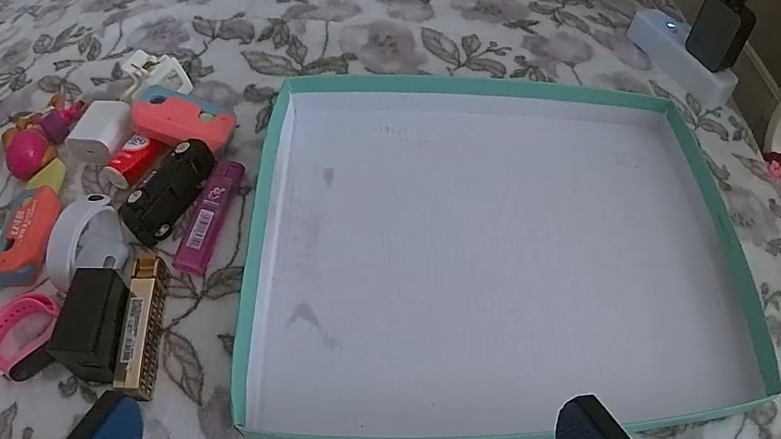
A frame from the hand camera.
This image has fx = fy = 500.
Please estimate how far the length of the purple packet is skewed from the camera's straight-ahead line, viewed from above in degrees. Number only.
6
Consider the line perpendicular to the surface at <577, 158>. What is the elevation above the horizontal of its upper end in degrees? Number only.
90
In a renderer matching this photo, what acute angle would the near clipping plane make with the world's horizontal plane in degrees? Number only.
36
